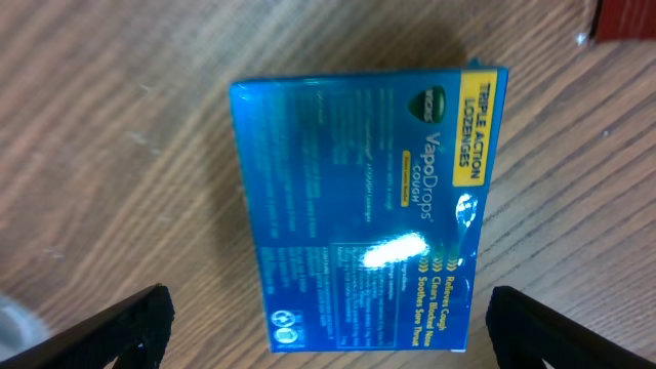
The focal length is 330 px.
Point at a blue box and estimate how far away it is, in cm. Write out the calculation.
Position in the image: (367, 147)
Edges: (251, 220), (482, 207)
Apparent size = √((482 - 251)² + (220 - 207)²) = 231 px
Physical size ≈ 7.7 cm
Distance = focal length × physical size / apparent size = 330 × 7.7 / 231 = 11.0 cm
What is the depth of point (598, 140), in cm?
13.0
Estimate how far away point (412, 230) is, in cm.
11.2
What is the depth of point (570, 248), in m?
0.149
